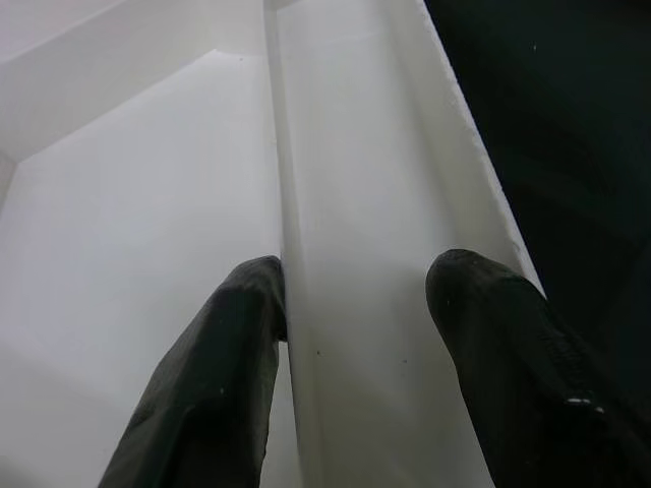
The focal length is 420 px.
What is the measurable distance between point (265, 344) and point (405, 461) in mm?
46

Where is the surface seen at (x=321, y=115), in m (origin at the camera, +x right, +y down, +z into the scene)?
(-0.003, -0.050, 0.164)

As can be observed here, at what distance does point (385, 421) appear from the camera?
99mm

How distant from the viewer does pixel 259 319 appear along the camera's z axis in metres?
0.07

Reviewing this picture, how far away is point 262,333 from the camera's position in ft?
0.23

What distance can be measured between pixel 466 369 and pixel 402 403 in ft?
0.09

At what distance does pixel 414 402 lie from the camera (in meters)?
0.10

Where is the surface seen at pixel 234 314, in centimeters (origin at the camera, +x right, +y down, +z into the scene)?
(-1.6, 1.2, 7.1)

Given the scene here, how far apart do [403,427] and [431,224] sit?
0.06 meters

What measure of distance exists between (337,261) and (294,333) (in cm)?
2.7

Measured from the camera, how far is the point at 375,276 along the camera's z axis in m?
0.12

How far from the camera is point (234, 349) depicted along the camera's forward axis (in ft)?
0.21

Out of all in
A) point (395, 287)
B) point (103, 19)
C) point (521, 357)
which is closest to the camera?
point (521, 357)

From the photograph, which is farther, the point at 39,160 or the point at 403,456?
the point at 39,160

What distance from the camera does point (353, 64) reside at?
176 millimetres

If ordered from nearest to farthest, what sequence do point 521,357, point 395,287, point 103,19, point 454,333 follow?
1. point 521,357
2. point 454,333
3. point 395,287
4. point 103,19

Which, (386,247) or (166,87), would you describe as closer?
(386,247)

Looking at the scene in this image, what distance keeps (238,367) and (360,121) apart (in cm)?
11.8

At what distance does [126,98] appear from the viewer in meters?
0.20

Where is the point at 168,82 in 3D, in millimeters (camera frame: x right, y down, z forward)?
(-78, -78, 202)

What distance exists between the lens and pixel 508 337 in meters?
0.07

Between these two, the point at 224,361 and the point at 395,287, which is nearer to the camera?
the point at 224,361
